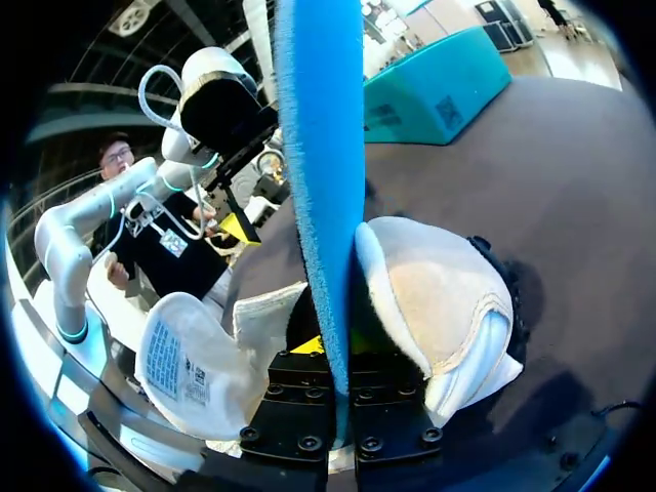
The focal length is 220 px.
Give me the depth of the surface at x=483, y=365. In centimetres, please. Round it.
Its depth is about 6 cm.
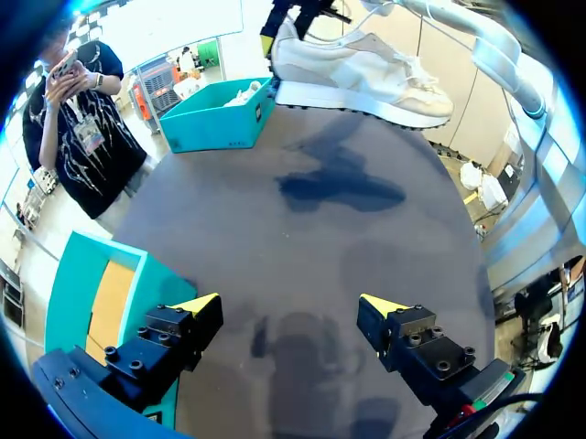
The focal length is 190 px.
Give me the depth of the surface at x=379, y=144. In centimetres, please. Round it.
Its depth is about 54 cm.
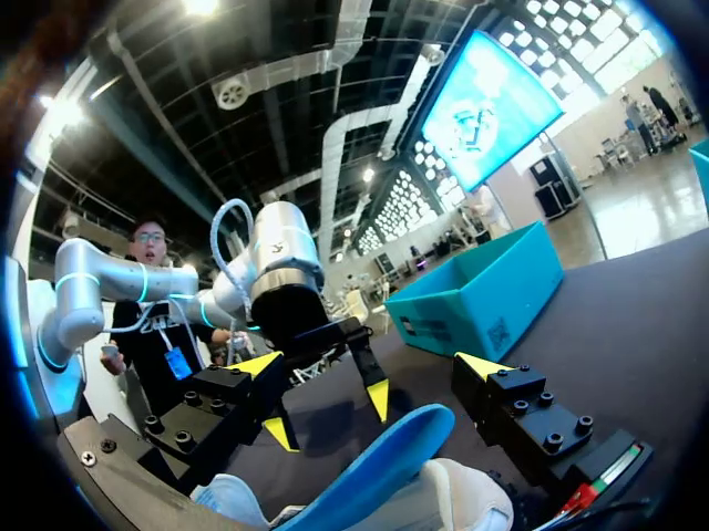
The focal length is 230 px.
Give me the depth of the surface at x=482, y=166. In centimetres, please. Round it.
Its depth is about 130 cm.
